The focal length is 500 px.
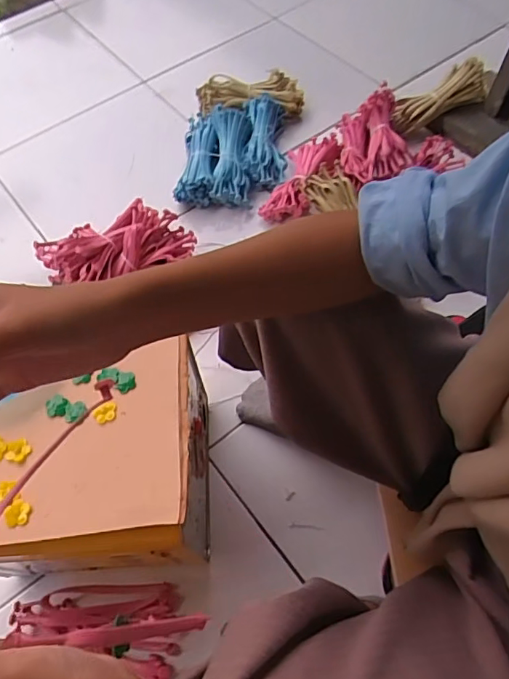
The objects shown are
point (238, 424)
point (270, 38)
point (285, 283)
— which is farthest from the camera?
point (270, 38)

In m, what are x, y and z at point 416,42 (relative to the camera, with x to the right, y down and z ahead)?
(0.401, -0.736, 1.251)

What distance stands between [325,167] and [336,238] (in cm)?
59.1

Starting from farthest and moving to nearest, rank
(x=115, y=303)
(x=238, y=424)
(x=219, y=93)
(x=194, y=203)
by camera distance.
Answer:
(x=219, y=93) > (x=194, y=203) > (x=238, y=424) > (x=115, y=303)

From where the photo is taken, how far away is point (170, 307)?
304 millimetres

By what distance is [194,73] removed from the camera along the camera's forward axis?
1139mm

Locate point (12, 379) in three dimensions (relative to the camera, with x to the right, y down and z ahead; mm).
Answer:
(-141, 23, 295)

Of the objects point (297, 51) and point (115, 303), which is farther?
point (297, 51)

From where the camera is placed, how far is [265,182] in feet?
3.045

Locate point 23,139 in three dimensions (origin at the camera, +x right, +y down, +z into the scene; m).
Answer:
(-0.470, -0.406, 1.027)

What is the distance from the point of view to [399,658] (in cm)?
35.2

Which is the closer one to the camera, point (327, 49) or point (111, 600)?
point (111, 600)

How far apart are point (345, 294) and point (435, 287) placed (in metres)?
0.063

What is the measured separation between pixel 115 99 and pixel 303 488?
0.898 meters

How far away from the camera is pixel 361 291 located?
382mm

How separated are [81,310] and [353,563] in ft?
1.757

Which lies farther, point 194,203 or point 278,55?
point 278,55

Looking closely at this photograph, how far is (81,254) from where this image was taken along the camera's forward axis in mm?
770

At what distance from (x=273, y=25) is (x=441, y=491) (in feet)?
3.762

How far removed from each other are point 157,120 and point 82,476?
2.825 ft

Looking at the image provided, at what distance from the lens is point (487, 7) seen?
124.6cm

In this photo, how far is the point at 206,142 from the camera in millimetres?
950

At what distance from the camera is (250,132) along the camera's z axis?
957 millimetres
